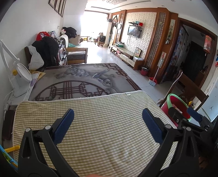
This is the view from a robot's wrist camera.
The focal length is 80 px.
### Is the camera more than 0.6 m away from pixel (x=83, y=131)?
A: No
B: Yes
A

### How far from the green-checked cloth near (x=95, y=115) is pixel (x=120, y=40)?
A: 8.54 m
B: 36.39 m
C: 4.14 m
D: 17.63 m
C

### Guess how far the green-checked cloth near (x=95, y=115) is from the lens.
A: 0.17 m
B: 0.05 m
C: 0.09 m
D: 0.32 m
D

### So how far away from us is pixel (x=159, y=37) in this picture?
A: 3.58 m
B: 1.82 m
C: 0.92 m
B

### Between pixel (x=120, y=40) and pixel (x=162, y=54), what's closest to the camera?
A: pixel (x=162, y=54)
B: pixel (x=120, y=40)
A

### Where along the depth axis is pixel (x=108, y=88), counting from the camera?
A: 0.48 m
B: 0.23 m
A

